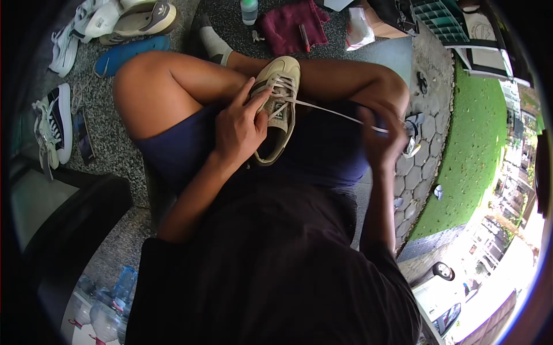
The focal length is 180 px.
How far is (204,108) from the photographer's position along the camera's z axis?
29.0 cm

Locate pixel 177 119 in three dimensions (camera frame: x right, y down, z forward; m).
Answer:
(-0.179, -0.097, 0.262)

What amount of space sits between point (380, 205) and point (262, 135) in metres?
0.278

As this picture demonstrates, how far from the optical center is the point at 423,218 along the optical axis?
1226 millimetres

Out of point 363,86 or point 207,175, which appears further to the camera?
point 363,86

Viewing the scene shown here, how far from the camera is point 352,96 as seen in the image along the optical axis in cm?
35.7

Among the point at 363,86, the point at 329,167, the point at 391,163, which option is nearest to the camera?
the point at 391,163

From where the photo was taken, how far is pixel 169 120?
0.253m

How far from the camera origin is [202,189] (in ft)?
0.990

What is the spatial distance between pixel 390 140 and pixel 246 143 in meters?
0.251

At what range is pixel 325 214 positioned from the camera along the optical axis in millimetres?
327

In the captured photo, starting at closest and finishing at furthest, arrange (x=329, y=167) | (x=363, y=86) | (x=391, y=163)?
(x=391, y=163)
(x=363, y=86)
(x=329, y=167)

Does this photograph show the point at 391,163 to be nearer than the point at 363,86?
Yes

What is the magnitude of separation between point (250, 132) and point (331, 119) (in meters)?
0.258

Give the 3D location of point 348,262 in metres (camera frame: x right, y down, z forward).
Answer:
(0.101, 0.131, 0.226)

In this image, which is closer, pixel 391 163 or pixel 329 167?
pixel 391 163

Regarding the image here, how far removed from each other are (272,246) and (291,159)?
0.230m

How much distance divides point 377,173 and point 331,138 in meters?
0.169

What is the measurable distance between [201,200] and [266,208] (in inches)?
4.90

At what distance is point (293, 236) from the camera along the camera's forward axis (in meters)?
0.250

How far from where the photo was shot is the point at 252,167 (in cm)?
38.8

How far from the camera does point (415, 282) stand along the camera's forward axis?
7.874 ft

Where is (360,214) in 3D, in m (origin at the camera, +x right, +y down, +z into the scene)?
(0.216, 0.108, 0.431)
